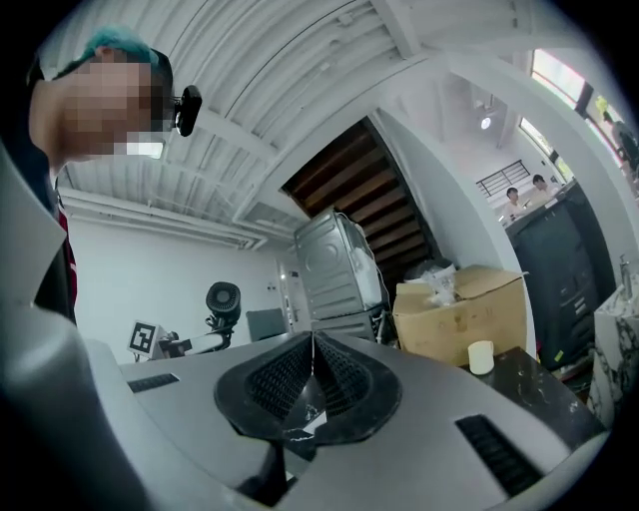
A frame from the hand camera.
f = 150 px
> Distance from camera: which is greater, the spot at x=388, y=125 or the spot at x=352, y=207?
The spot at x=352, y=207.
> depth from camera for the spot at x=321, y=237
4.0 ft.
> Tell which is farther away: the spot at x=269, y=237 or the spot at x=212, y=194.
The spot at x=269, y=237.
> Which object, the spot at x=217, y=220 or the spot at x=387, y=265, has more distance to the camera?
The spot at x=387, y=265.
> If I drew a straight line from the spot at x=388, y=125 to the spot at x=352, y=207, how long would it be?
3.4 ft.
